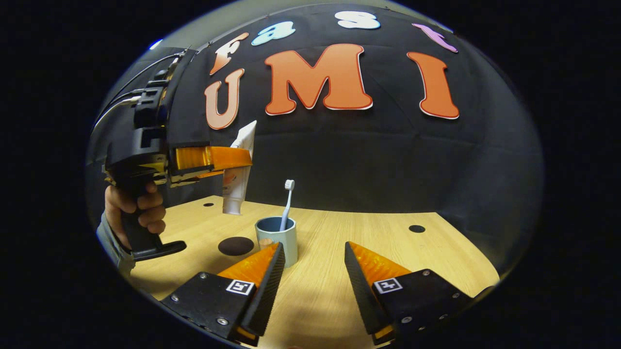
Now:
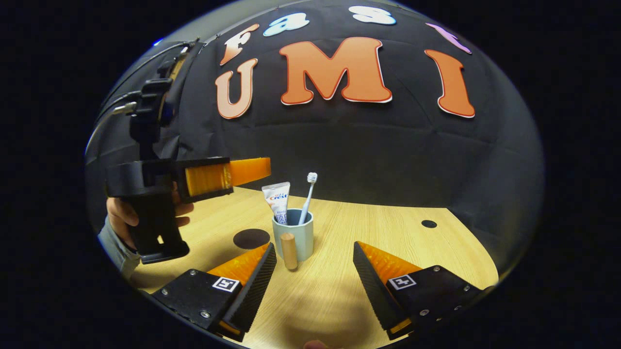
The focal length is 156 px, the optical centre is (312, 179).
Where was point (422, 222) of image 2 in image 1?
[409, 227]
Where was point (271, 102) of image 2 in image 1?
[256, 112]
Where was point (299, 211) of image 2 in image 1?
[279, 218]
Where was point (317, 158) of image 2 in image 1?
[300, 167]
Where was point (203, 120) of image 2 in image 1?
[192, 130]
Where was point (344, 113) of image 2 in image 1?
[326, 121]
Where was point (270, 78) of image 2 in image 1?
[256, 87]
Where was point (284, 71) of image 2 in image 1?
[268, 81]
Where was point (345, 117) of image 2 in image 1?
[327, 125]
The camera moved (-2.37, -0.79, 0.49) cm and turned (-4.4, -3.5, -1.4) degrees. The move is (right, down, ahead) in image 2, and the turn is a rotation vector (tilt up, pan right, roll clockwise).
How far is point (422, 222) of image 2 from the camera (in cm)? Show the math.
Same point in image 1: (409, 227)
Lens distortion: too large to triangulate
Depth ≈ 38.0 cm
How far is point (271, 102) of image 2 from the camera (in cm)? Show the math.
Same point in image 1: (256, 112)
Lens distortion: too large to triangulate
Depth ≈ 51.6 cm
